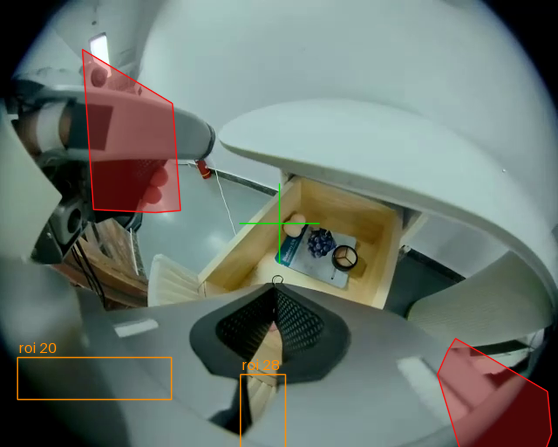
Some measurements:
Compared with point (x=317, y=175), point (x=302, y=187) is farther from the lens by two hundred twenty-three millimetres.
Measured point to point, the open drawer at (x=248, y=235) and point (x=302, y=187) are one hundred sixty-four millimetres apart.
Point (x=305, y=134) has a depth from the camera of ninety-four millimetres.
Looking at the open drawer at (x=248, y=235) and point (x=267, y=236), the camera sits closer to the open drawer at (x=248, y=235).
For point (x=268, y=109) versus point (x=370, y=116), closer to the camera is point (x=370, y=116).
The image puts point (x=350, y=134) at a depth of eighty-five millimetres.
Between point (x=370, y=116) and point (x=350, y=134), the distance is one hundred twelve millimetres.
